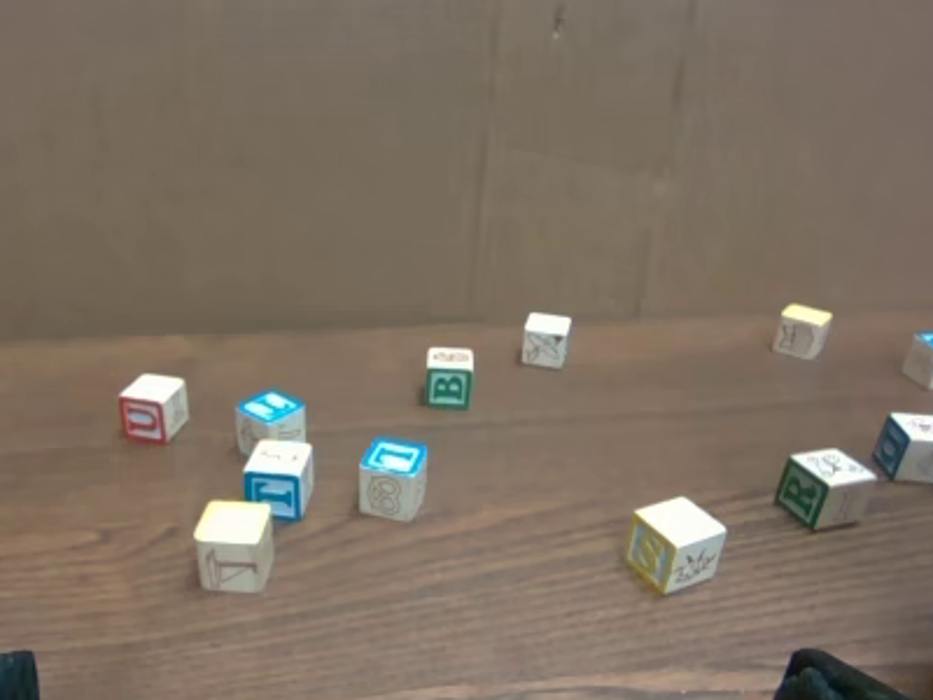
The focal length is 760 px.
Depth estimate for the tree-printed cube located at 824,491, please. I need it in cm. 38.5
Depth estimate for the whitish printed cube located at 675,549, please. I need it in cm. 33.9
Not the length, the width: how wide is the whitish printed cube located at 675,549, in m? 0.047
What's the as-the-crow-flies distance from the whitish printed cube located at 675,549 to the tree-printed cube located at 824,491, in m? 0.108
